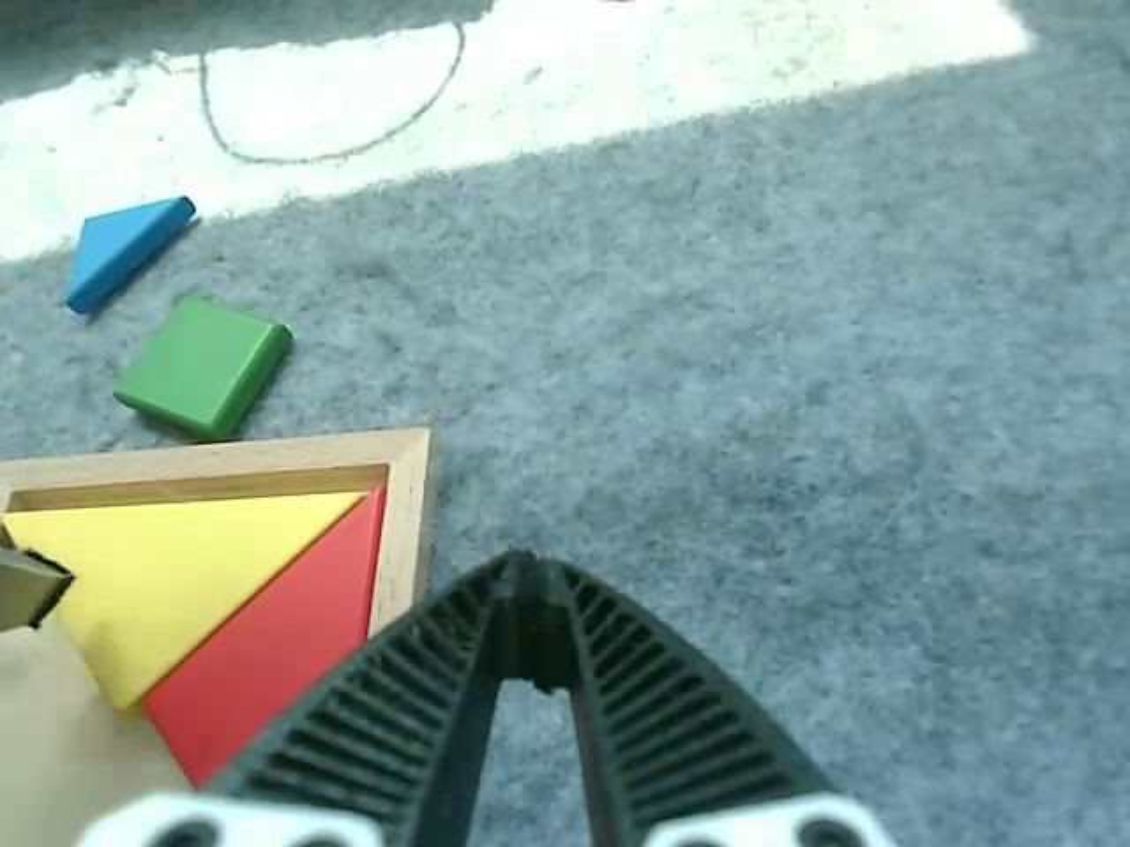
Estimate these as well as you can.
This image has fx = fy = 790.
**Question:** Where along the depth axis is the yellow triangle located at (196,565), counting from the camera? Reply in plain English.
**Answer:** Looking through the camera, the yellow triangle located at (196,565) is about 0.18 m away.

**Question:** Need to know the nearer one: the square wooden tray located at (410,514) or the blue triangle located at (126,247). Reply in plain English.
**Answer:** Comparing the square wooden tray located at (410,514) and the blue triangle located at (126,247), the smaller distance from the camera belongs to the square wooden tray.

